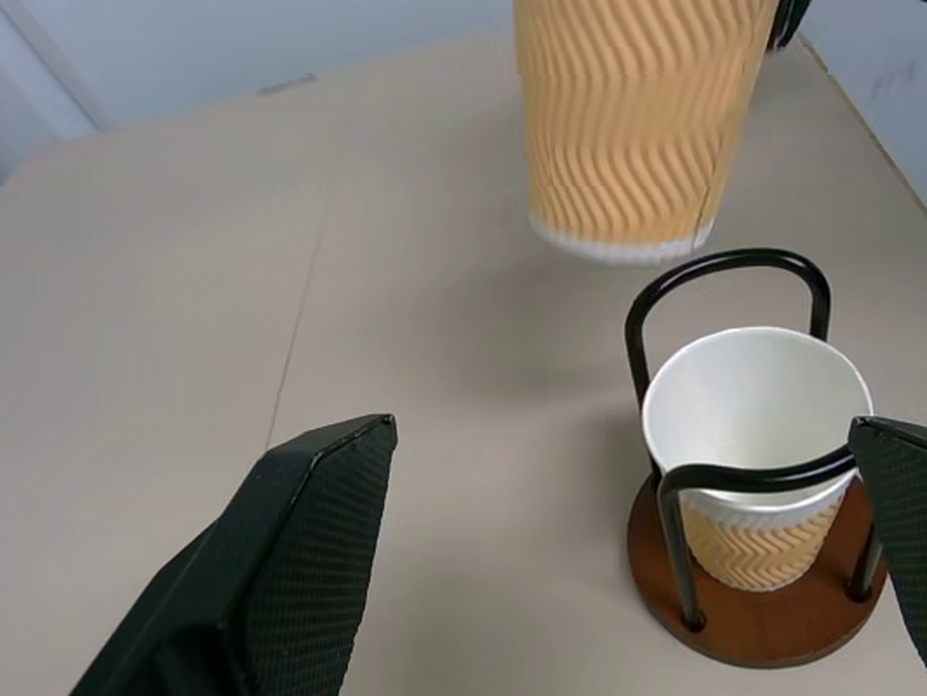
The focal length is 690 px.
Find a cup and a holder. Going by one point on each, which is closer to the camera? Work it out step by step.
Cup: pixel (640, 54), depth ≈ 16.0 cm
Holder: pixel (790, 625), depth ≈ 25.5 cm
Compare the depths: 16.0 < 25.5
Closer: cup
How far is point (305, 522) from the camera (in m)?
0.071
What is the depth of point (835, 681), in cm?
25.6
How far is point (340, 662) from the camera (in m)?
0.081
